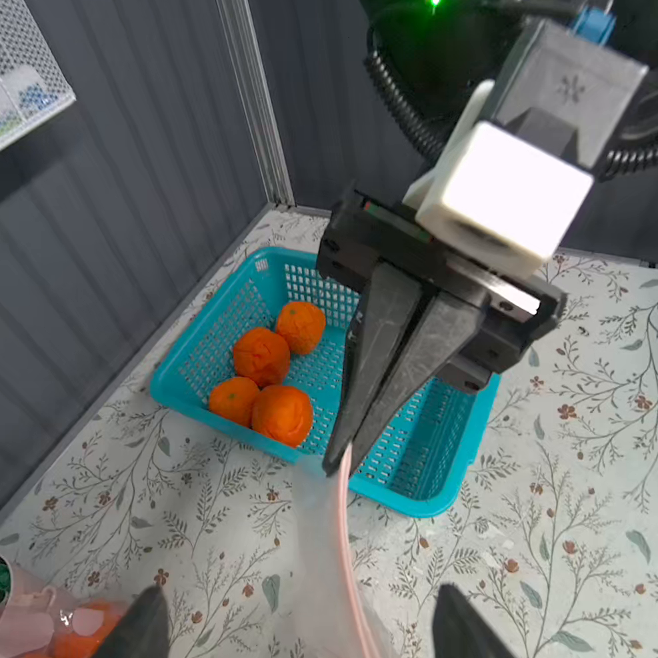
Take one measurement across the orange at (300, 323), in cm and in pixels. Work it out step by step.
Real size ≈ 6.2 cm
Opposite edges: (289, 347), (311, 303)
Apparent size = √((311 - 289)² + (347 - 303)²) = 49 px
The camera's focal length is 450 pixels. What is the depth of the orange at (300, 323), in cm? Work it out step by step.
Depth = focal length · real size / apparent size = 450 · 6.2 / 49 = 56.9 cm
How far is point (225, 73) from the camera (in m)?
0.754
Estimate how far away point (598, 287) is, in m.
0.600
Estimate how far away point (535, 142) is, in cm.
10.6
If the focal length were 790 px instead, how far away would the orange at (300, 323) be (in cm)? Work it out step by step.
Depth = focal length · real size / apparent size = 790 · 6.2 / 49 = 100.0 cm
